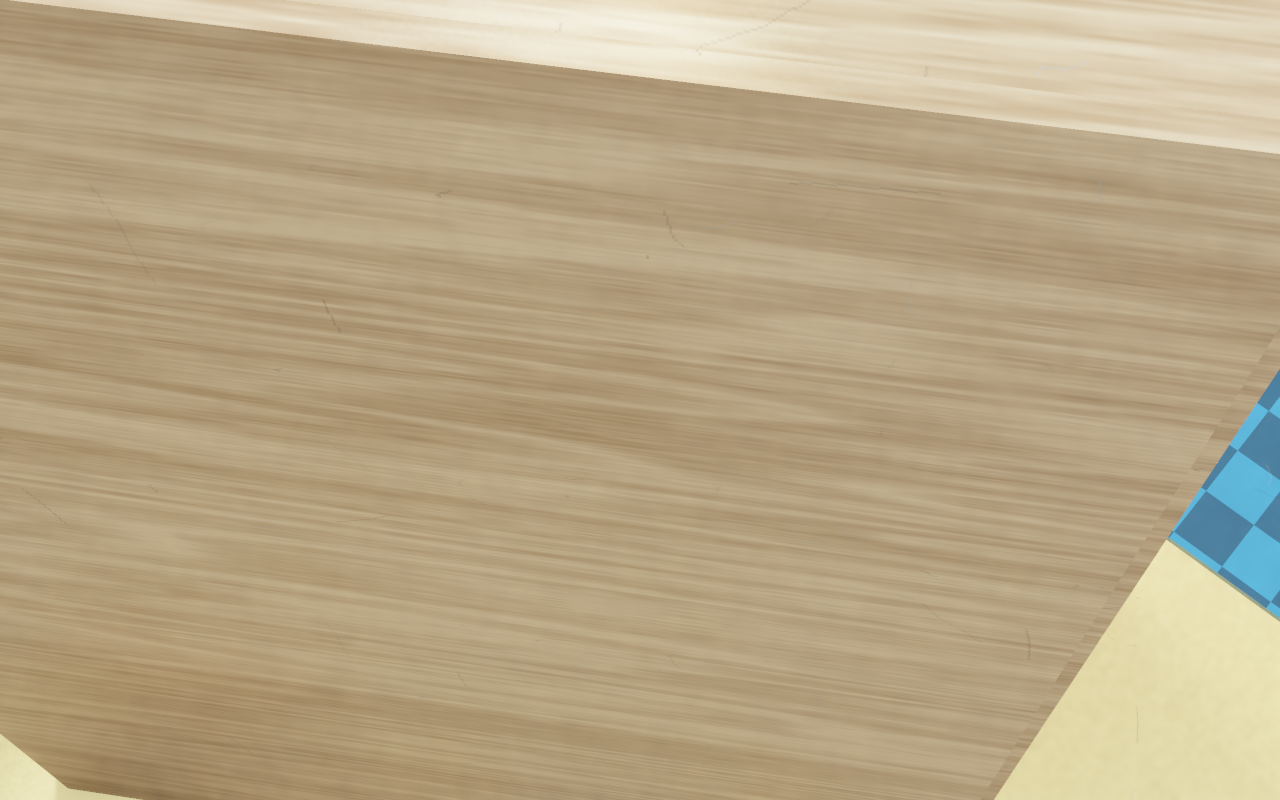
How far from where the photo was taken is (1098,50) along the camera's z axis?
0.204 m

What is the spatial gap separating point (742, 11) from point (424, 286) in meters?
0.067

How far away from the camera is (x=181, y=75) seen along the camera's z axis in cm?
21.7

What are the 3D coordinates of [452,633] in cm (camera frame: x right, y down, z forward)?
(-3.7, 4.6, 40.0)

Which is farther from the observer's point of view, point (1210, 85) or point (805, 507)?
point (805, 507)

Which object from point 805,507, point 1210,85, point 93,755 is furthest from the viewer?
point 93,755

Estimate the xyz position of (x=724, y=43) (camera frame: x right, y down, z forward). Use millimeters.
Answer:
(9, -36, 205)

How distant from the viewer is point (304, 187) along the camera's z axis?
0.236m

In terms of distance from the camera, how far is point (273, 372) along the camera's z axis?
29.0cm

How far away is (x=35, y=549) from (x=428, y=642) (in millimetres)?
79

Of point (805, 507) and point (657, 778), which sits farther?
point (657, 778)

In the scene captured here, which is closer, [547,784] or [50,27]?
[50,27]

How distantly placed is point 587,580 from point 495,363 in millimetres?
90

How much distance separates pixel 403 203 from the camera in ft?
0.774

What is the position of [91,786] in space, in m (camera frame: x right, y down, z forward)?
(-0.168, 0.118, 0.616)

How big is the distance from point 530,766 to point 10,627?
13.0 centimetres

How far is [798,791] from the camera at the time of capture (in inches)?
18.86

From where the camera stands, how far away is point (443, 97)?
0.698ft

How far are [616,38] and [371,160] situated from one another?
3.7cm

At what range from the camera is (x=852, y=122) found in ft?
0.673

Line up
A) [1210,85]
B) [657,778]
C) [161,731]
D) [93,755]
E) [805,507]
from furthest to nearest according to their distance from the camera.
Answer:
1. [93,755]
2. [161,731]
3. [657,778]
4. [805,507]
5. [1210,85]

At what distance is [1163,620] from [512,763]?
0.804 feet

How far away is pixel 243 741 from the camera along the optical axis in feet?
1.715
